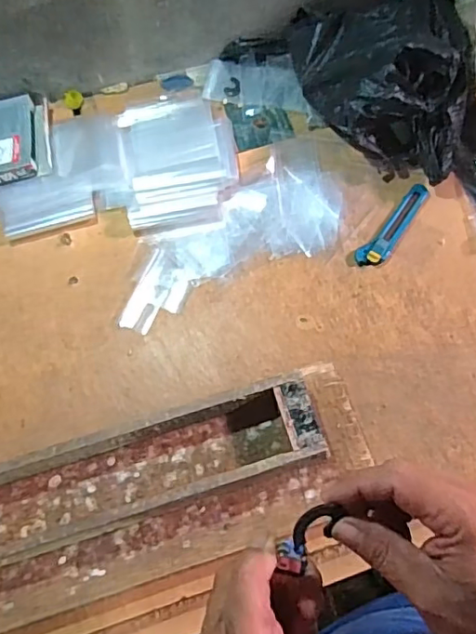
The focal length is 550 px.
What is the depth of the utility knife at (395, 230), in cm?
70.0
